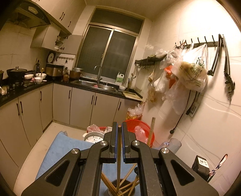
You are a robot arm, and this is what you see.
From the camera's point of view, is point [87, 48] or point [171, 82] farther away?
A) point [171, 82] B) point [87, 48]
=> B) point [87, 48]
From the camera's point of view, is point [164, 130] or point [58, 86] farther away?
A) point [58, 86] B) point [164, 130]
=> A) point [58, 86]
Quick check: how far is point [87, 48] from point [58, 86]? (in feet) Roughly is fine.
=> 3 ft
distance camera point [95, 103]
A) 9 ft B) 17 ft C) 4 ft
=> C) 4 ft
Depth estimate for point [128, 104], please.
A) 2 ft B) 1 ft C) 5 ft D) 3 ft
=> C) 5 ft
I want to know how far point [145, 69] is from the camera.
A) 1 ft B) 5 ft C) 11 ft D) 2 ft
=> B) 5 ft
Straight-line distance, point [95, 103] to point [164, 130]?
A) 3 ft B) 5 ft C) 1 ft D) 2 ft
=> A) 3 ft
